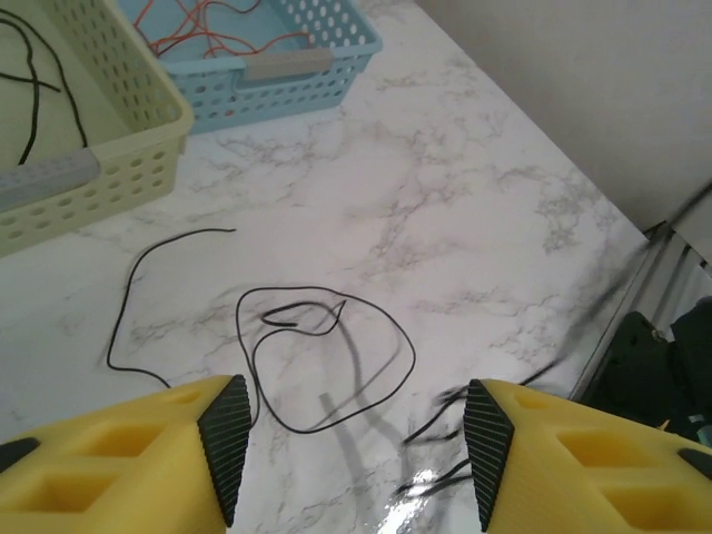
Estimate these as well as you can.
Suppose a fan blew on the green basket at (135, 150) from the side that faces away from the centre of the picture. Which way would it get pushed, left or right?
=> right
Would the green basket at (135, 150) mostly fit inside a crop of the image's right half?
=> no
